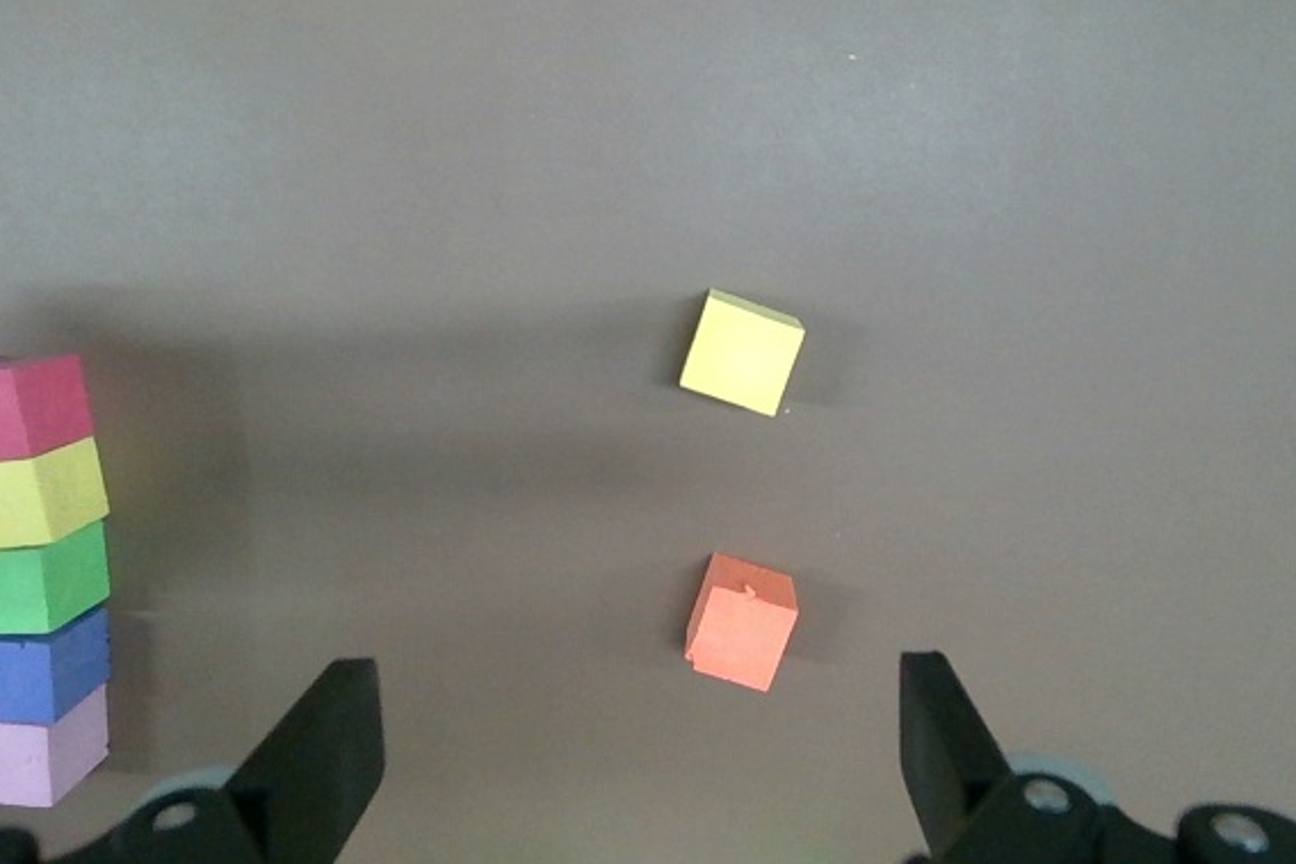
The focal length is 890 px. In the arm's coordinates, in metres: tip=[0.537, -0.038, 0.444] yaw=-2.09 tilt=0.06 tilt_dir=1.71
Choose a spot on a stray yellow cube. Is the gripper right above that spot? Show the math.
Stray yellow cube: pixel (744, 352)
Going straight down, the gripper lands at: (709, 345)
Offset right in the image: about 0.022 m
Offset up in the image: about -0.004 m
Image right, in the arm's axes = (cos(yaw), sin(yaw)) = (cos(-2.09), sin(-2.09)) = (-0.496, -0.868)
Image up, in the arm's axes = (-sin(yaw), cos(yaw)) = (0.868, -0.496)
Move = offset right * image right + offset up * image up = 0.022 * (-0.496, -0.868) + (-0.004) * (0.868, -0.496) = (-0.014, -0.017) m
New position = tip + move = (0.537, -0.038) + (-0.014, -0.017) = (0.523, -0.055) m
Distance to move = sqrt((-0.014)^2 + (-0.017)^2) = 0.022 m
Lined up (within 0.02 m)? 0.022 >= 0.02, so no
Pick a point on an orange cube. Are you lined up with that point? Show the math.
Orange cube: pixel (744, 616)
Going straight down, the gripper lands at: (709, 345)
Offset right in the image: about 0.022 m
Offset up in the image: about -0.178 m
Image right, in the arm's axes = (cos(yaw), sin(yaw)) = (cos(-2.09), sin(-2.09)) = (-0.496, -0.868)
Image up, in the arm's axes = (-sin(yaw), cos(yaw)) = (0.868, -0.496)
Move = offset right * image right + offset up * image up = 0.022 * (-0.496, -0.868) + (-0.178) * (0.868, -0.496) = (-0.165, 0.069) m
New position = tip + move = (0.537, -0.038) + (-0.165, 0.069) = (0.372, 0.031) m
Distance to move = sqrt((-0.165)^2 + 0.069^2) = 0.179 m
Lined up (within 0.02 m)? 0.179 >= 0.02, so no
